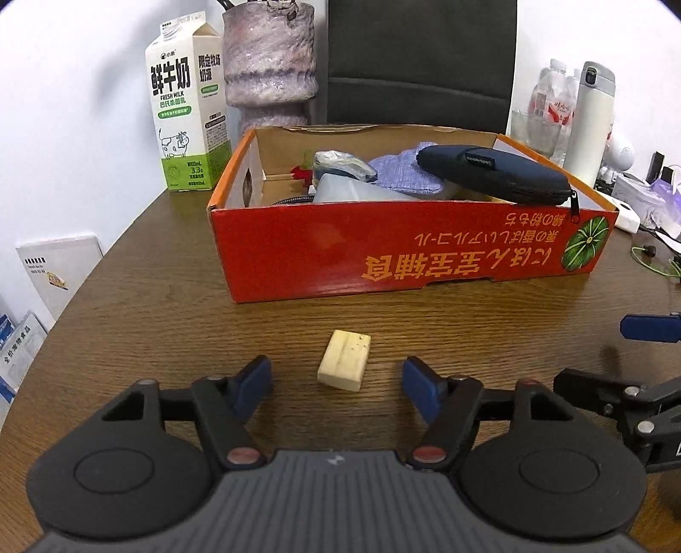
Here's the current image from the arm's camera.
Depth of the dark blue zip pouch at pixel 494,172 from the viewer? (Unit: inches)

7.0 inches

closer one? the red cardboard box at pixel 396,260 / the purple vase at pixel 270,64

The red cardboard box

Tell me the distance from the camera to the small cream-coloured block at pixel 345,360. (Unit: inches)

6.3 inches

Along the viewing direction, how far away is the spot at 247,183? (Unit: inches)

10.4 inches

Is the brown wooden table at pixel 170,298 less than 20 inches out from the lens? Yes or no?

Yes

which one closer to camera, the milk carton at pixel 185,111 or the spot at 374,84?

The milk carton at pixel 185,111

